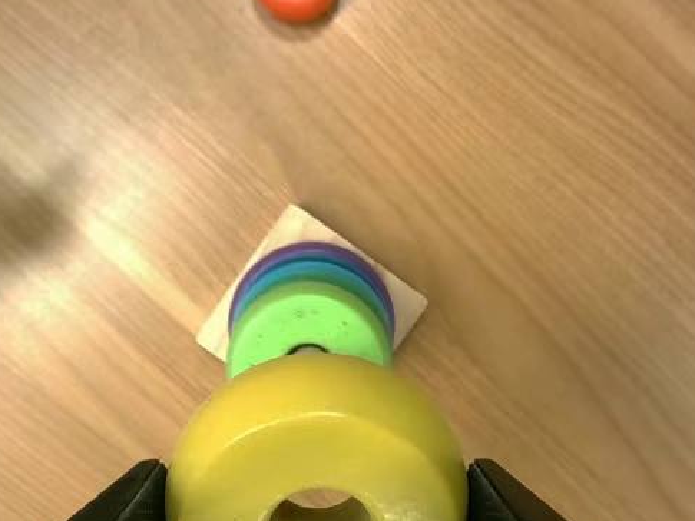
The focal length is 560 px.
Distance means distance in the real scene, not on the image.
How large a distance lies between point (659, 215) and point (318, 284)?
0.696 feet

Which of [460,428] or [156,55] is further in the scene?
[460,428]

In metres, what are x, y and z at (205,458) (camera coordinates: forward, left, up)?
(0.083, 0.022, -0.030)

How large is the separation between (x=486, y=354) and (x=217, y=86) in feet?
0.651

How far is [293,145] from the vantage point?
11.34 inches

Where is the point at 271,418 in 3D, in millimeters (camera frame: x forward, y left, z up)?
(82, 11, -24)

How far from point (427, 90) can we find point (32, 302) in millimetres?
233

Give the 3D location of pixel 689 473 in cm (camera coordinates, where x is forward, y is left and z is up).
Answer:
(31.2, -19.0, -11.9)

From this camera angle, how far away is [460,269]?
29.7 centimetres

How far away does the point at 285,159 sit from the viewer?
0.288 meters

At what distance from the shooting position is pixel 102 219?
0.282m

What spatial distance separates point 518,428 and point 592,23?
216 millimetres

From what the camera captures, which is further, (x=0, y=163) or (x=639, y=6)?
(x=639, y=6)

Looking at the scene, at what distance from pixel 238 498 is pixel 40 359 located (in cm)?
24.7

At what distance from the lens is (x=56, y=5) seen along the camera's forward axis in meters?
0.276

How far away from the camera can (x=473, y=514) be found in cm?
9.1

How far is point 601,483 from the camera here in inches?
12.14

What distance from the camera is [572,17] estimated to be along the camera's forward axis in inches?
11.63

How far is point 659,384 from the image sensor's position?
0.308 metres

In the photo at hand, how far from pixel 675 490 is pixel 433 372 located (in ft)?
0.504
